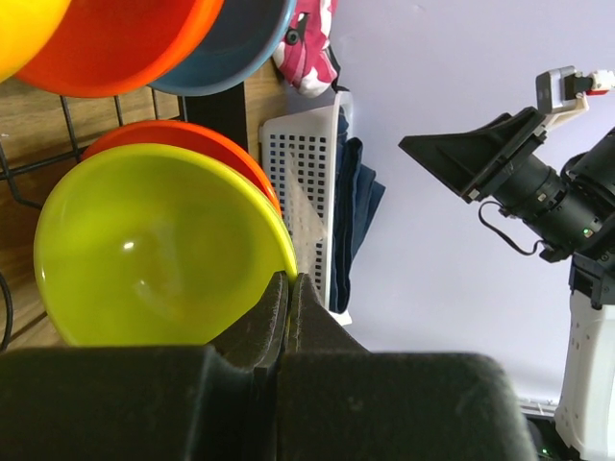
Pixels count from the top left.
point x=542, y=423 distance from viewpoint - 46.8 centimetres.
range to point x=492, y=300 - 72.1 centimetres.
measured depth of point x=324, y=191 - 46.8 centimetres.
